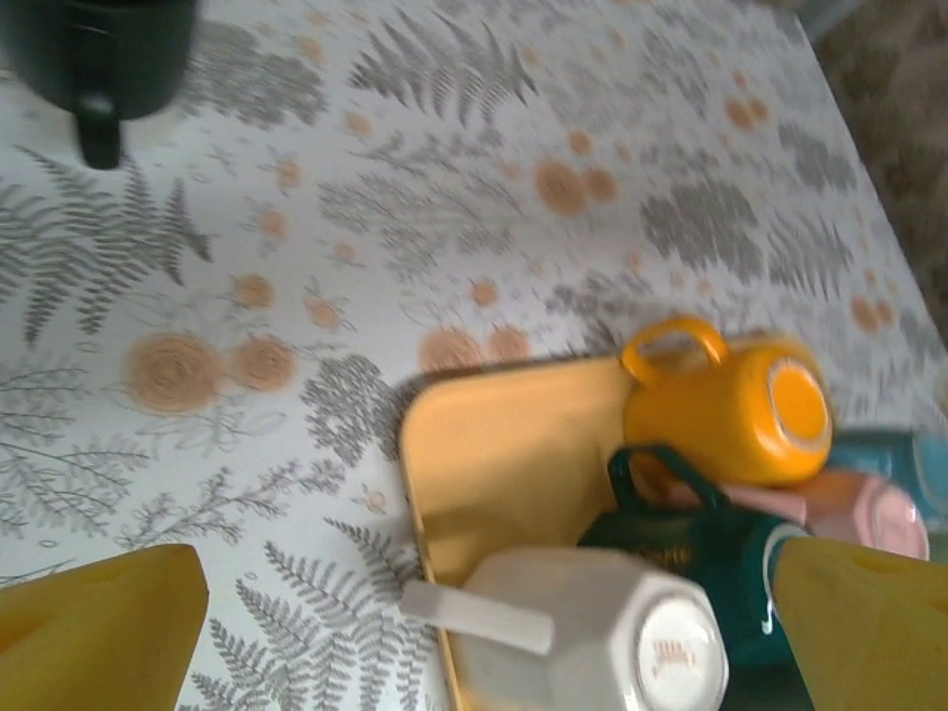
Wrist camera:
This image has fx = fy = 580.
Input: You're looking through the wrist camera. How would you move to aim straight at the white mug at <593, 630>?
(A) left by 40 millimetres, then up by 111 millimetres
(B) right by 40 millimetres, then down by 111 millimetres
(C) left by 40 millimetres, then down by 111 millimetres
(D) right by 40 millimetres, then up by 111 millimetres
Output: (B) right by 40 millimetres, then down by 111 millimetres
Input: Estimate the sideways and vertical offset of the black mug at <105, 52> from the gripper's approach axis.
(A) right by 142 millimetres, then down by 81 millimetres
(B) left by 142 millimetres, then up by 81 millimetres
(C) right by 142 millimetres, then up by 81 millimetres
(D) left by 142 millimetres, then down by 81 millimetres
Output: (B) left by 142 millimetres, then up by 81 millimetres
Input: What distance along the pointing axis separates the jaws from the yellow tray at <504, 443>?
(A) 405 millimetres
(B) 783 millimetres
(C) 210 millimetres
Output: (C) 210 millimetres
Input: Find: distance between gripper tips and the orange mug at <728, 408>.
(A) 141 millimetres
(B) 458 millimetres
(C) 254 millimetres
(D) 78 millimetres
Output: (C) 254 millimetres
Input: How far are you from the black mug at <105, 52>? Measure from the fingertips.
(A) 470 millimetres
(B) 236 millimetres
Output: (B) 236 millimetres
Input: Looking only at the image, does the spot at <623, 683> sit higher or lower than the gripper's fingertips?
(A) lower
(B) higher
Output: (A) lower
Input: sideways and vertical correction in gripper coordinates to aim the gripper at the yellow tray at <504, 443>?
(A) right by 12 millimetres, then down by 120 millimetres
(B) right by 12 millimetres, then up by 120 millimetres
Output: (A) right by 12 millimetres, then down by 120 millimetres
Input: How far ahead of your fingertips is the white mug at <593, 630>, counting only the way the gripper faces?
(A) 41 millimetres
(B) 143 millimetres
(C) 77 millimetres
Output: (C) 77 millimetres
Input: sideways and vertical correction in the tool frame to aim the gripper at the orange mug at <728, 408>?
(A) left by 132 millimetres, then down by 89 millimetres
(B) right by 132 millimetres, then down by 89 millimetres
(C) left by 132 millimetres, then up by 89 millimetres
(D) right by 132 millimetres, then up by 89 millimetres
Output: (B) right by 132 millimetres, then down by 89 millimetres
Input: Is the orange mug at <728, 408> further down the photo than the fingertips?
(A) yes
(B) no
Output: (B) no
